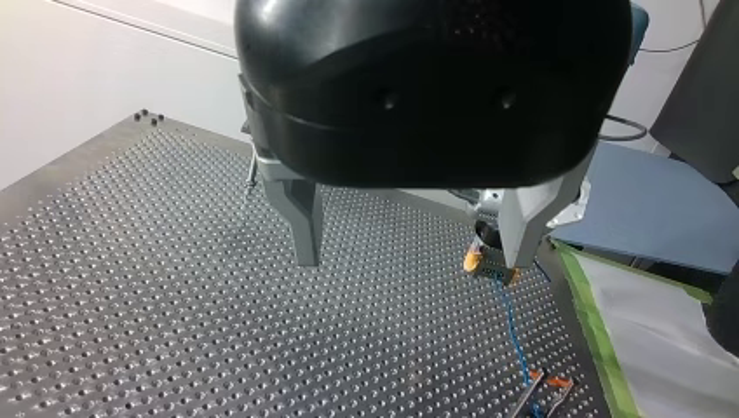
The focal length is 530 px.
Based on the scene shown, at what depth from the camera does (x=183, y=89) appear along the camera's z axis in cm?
140.0

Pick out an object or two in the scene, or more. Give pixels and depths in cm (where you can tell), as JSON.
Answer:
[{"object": "blue cable", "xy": [513, 337]}, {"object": "clip", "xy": [558, 384], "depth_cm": 65.0}]

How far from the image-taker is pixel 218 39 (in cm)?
134.9

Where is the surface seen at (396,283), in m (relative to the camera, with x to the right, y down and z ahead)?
(0.029, 0.081, 0.740)

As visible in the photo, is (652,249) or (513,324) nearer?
(513,324)

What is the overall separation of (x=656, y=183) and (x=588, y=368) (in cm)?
80.9

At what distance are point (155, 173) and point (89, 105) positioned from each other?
0.79 m

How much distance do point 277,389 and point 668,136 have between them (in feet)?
4.69

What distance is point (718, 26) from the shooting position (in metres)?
1.40

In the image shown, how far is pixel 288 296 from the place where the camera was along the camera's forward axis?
642mm

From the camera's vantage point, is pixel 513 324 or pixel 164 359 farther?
pixel 513 324

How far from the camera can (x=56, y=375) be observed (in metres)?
0.46

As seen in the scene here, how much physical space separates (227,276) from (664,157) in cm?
130.0

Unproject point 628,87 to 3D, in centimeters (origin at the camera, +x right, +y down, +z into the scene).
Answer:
(72.8, -39.7, 153.2)

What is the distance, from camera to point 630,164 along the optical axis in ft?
4.58

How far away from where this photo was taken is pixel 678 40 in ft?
4.82

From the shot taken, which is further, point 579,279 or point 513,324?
point 579,279

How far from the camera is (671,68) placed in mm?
1510
